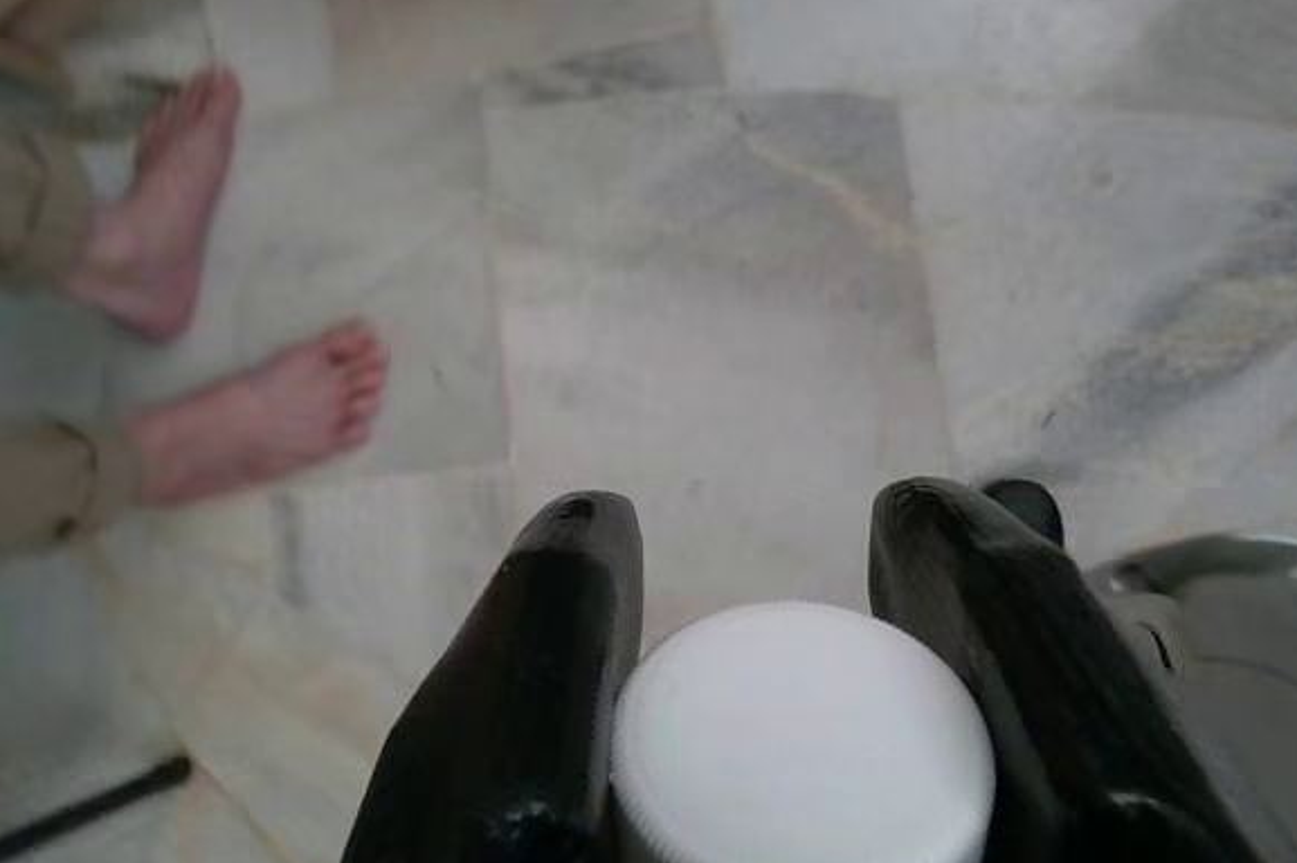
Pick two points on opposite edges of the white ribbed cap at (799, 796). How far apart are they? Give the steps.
Actual size ≈ 2.6 cm
Endpoints: (614, 796), (992, 796)
Apparent size = 992 - 614 = 378 px
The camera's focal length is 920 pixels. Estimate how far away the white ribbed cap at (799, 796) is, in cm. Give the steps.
Distance from the camera = focal length · actual size / apparent size = 920 · 2.6 / 378 = 6.3 cm
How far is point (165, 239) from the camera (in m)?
0.738
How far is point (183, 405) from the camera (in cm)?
72.3
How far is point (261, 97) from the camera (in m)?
0.814
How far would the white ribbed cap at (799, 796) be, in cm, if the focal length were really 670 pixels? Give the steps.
Distance from the camera = focal length · actual size / apparent size = 670 · 2.6 / 378 = 4.6 cm
